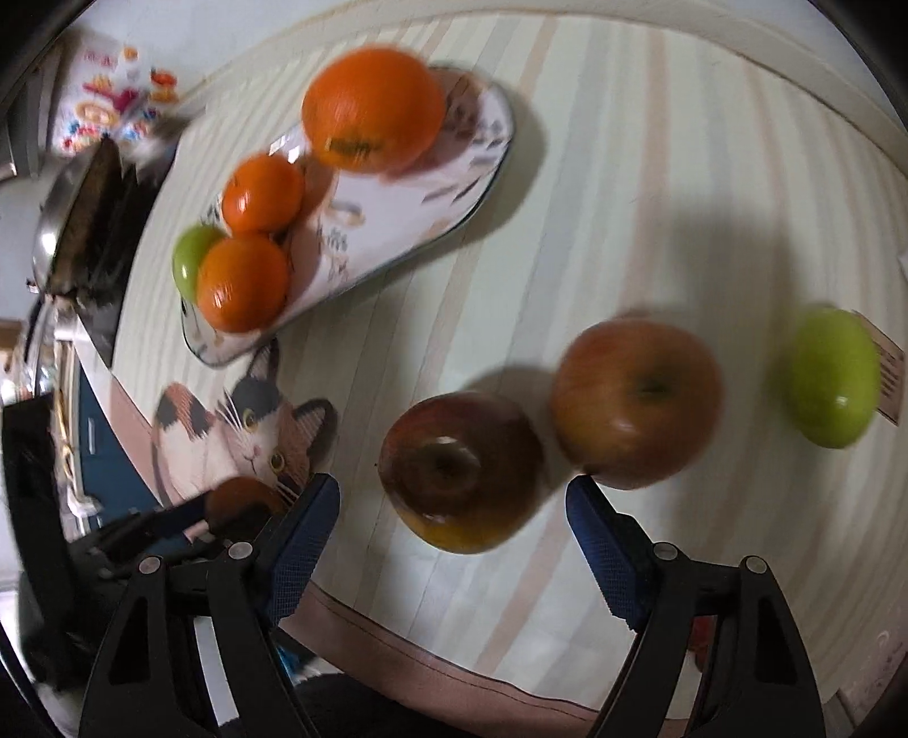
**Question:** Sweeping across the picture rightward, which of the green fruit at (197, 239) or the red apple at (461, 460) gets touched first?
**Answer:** the green fruit

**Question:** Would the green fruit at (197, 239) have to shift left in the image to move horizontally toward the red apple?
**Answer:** no

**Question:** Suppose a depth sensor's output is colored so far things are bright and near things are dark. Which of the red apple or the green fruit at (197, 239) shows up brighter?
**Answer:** the green fruit

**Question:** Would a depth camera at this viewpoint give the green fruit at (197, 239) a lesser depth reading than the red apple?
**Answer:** no

